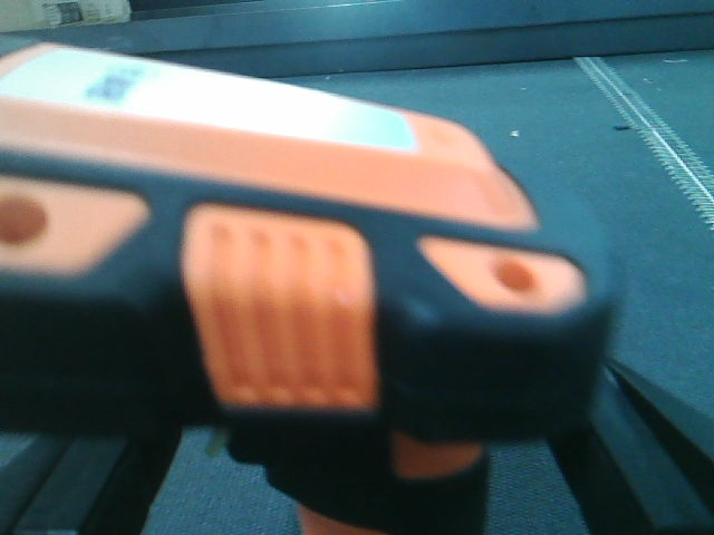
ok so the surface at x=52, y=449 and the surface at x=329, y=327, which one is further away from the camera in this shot the surface at x=52, y=449
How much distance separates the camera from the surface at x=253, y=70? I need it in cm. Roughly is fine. about 71 centimetres
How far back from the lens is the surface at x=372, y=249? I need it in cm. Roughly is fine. about 6 centimetres
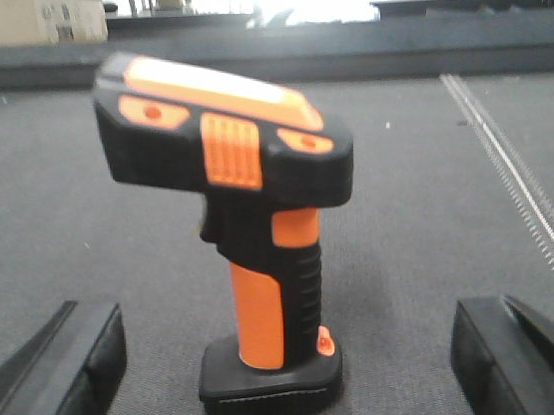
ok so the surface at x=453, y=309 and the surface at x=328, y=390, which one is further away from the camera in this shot the surface at x=453, y=309
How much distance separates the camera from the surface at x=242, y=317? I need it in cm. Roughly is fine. about 25 centimetres
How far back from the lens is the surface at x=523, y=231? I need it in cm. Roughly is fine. about 39 centimetres
